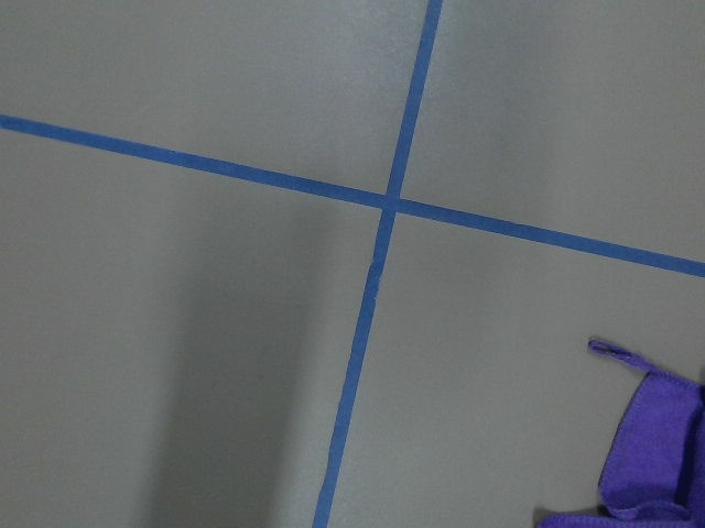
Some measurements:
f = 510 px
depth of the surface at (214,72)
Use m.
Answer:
Its depth is about 0.372 m.
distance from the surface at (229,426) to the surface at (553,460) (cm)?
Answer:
Roughly 22.7 cm in a straight line.
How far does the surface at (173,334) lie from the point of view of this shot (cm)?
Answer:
Roughly 36.1 cm.
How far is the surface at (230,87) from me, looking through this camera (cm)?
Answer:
Roughly 37.1 cm.
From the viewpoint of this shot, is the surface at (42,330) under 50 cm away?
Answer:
Yes.
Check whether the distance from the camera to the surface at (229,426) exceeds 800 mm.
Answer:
No.
